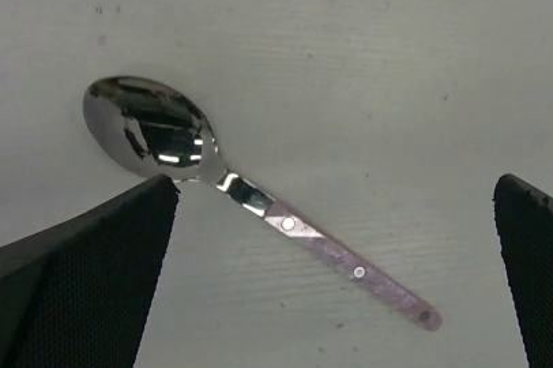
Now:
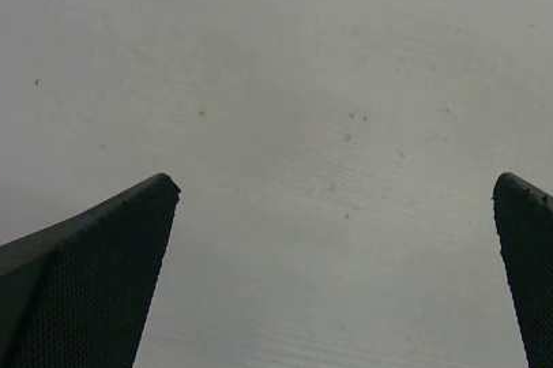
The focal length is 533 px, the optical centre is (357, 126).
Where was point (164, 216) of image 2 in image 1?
on the gripper
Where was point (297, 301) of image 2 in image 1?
hidden
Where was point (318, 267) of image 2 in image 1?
hidden
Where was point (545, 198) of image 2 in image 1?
on the gripper
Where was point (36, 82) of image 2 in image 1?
out of view
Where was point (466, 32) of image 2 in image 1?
out of view
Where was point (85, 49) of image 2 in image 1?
out of view
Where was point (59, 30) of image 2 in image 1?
out of view
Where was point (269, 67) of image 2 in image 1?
out of view
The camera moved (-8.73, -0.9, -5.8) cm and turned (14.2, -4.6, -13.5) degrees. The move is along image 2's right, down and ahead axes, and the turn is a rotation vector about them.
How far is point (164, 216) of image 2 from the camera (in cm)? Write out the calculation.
Match in image 1: it moves with the camera, so can't triangulate
Depth ≈ 14.7 cm
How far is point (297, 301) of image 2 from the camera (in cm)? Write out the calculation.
Match in image 1: hidden, so can't triangulate
Depth ≈ 29.7 cm
